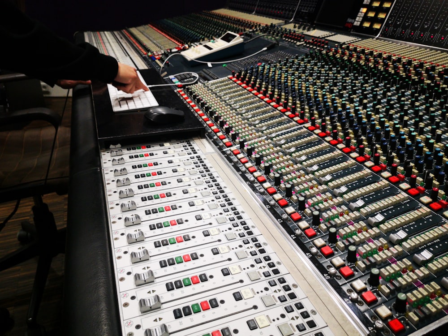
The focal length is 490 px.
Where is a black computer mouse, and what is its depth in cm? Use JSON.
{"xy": [164, 115], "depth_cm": 125.8}
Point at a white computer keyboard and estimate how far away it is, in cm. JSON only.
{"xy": [131, 99], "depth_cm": 141.8}
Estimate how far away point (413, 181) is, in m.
0.997
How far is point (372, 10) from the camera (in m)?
1.717
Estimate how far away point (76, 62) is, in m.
1.174
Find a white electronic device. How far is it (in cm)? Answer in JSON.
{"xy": [216, 49], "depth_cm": 174.9}
